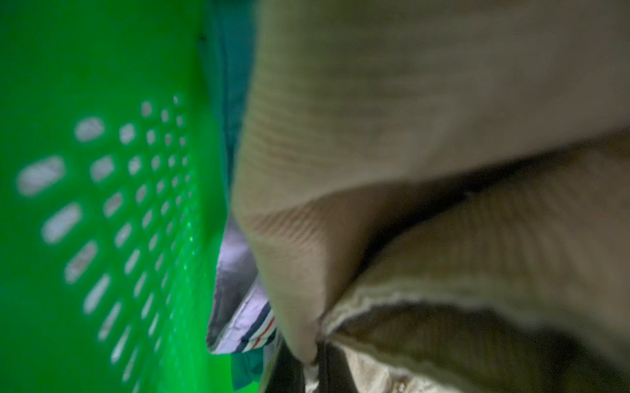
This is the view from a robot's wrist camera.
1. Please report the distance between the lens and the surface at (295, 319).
Roughly 6.9 cm.
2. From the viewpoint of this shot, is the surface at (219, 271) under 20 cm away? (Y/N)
Y.
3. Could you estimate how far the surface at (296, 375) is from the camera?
Roughly 6.3 cm.
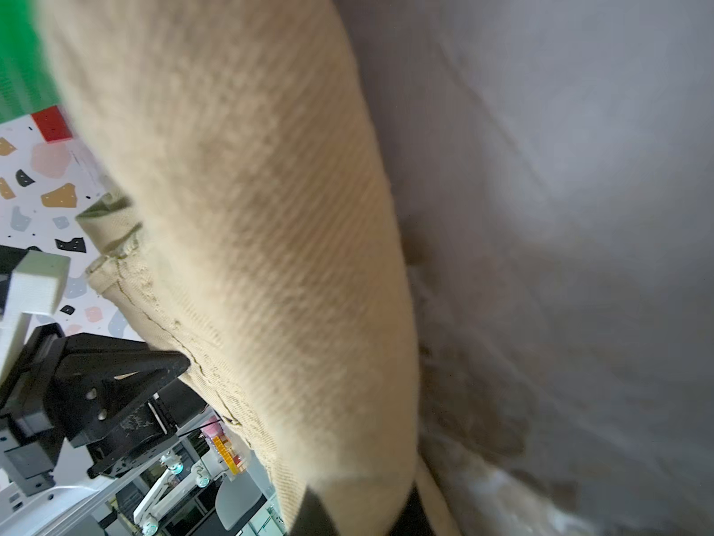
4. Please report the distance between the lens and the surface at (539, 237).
Roughly 4.7 cm.
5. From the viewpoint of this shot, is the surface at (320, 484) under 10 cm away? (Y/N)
Y.
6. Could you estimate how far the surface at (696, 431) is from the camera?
Roughly 4.4 cm.
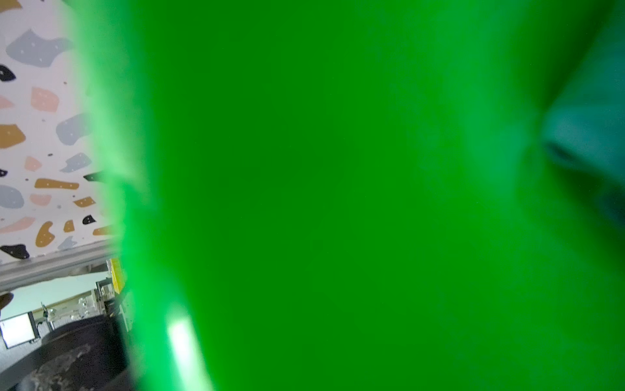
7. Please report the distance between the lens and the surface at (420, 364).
Roughly 8.5 cm.
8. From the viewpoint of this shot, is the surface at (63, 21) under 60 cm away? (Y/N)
Y.
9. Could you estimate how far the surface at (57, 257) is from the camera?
Roughly 44.5 cm.
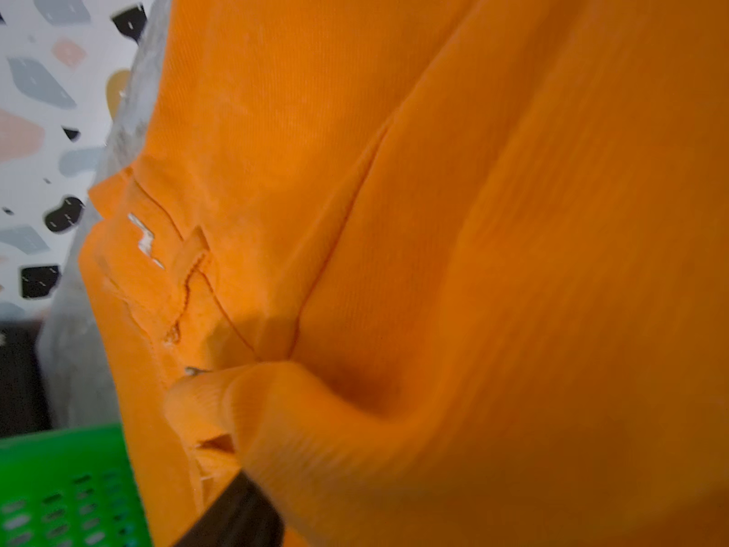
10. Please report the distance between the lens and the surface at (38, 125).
Roughly 27.0 cm.
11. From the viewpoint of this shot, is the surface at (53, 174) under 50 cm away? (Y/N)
Y.
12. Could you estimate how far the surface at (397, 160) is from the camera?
Roughly 7.7 cm.
